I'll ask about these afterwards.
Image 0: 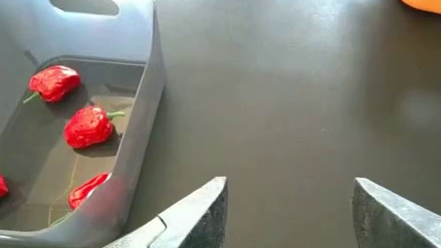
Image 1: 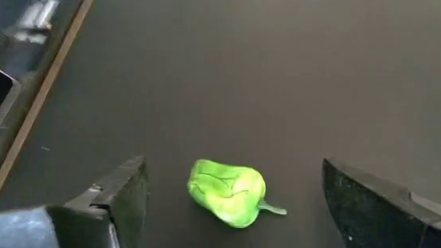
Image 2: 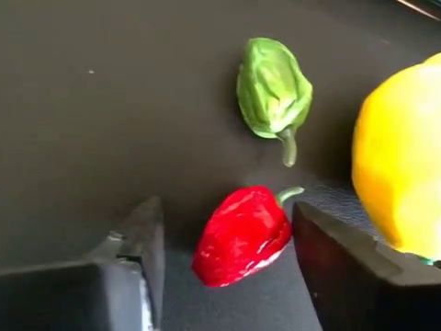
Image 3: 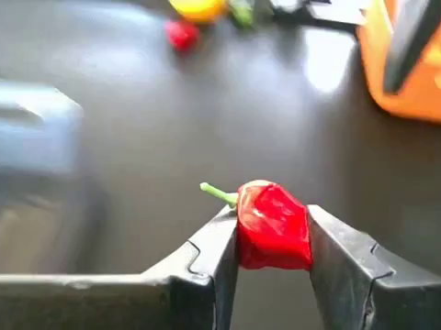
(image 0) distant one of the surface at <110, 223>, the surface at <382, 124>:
surface at <382, 124>
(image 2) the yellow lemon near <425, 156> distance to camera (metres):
0.09
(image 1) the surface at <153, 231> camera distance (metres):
0.14
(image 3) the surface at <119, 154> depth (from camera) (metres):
0.27
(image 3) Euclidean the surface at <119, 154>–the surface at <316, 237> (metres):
0.22
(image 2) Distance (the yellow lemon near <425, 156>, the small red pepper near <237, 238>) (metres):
0.06
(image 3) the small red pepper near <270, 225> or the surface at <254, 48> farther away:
surface at <254, 48>
